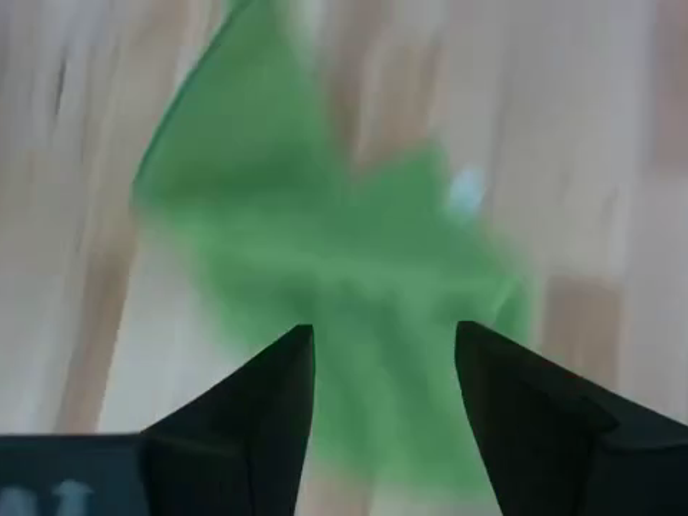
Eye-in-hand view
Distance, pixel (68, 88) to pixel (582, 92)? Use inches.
Around 14 inches.

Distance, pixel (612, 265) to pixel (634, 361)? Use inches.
Around 2 inches.

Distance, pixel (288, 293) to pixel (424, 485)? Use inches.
Around 6 inches.

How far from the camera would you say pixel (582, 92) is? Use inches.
Around 12 inches.

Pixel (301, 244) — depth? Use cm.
Around 30 centimetres.

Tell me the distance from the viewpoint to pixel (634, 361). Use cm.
Around 28 centimetres.

